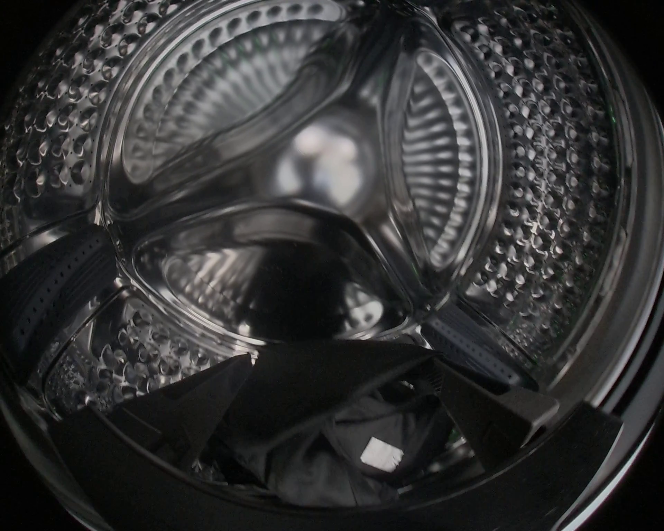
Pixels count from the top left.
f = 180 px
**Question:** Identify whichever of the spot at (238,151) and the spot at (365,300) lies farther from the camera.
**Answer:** the spot at (365,300)

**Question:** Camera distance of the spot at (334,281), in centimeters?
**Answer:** about 21 centimetres

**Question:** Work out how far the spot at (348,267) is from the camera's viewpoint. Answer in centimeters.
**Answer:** about 20 centimetres

